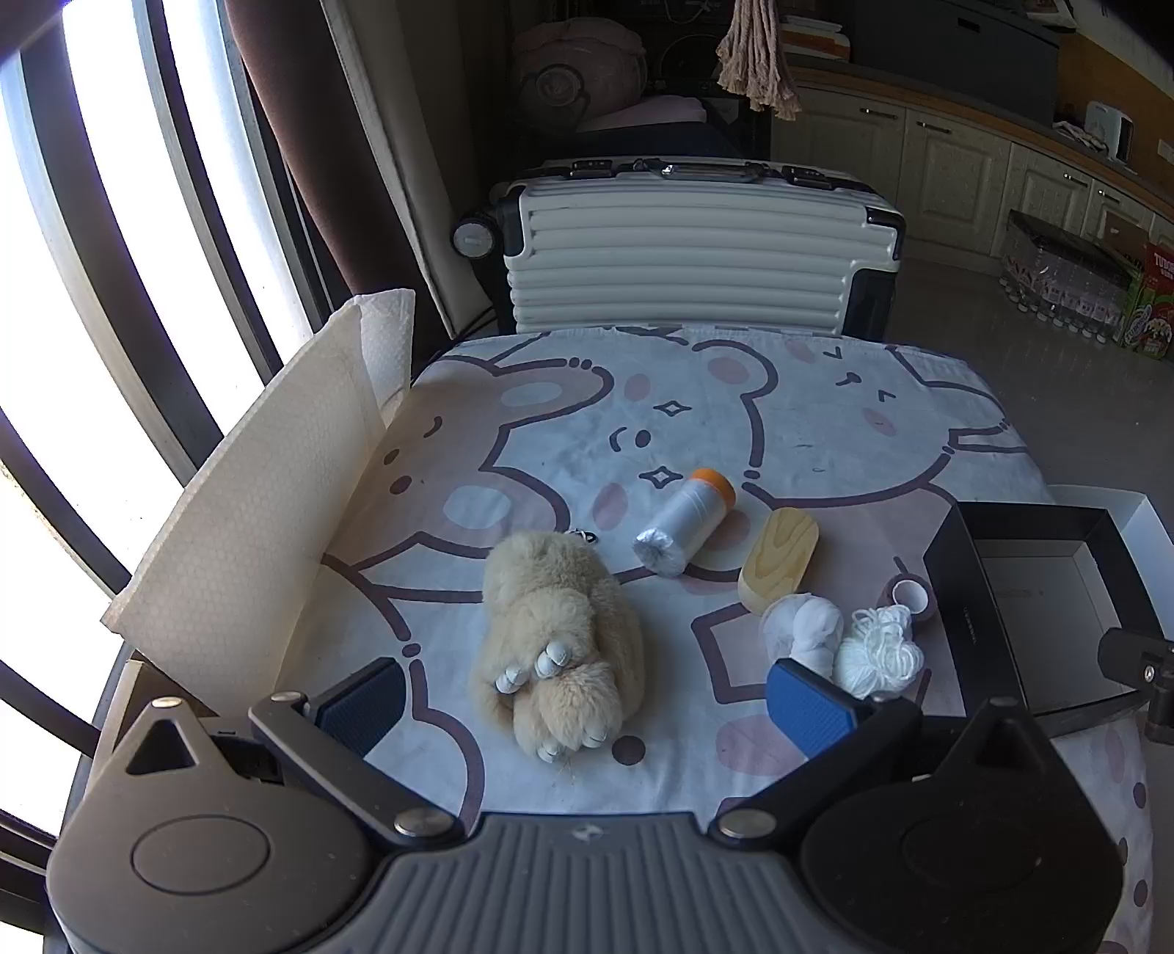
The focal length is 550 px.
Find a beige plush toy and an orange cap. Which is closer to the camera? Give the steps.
Beige plush toy: pixel (560, 660), depth ~ 30.9 cm
Orange cap: pixel (706, 475), depth ~ 42.2 cm
Compare the depths: 30.9 < 42.2
Closer: beige plush toy
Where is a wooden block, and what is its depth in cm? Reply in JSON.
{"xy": [772, 571], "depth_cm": 38.0}
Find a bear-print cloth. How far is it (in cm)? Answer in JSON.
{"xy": [580, 425], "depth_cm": 53.8}
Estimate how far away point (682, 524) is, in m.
0.396
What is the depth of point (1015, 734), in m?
0.068
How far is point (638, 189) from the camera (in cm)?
51.7
